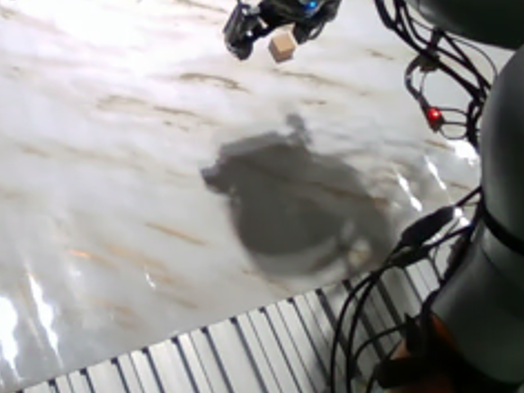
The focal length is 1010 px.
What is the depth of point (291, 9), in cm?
120.9
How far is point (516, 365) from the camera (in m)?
0.893
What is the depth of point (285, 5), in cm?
120.8
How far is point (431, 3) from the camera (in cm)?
86.6
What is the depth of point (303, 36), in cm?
134.0
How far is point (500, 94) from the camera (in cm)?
74.5
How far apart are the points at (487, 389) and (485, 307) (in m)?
0.080
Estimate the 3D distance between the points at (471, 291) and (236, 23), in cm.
48.2
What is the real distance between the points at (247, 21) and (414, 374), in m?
0.481
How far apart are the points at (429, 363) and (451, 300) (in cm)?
6.3
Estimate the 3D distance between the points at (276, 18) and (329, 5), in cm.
7.6
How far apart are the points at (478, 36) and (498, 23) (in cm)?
2.5
